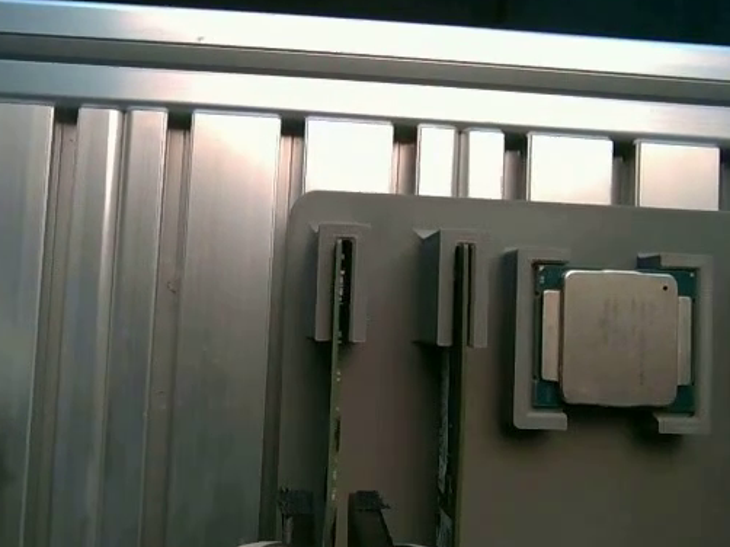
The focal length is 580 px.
To be horizontally centred in the photo, the square silver processor chip would need to move left.
Left/right direction to push the square silver processor chip to the grey holder tray seen at (393, 296): left.
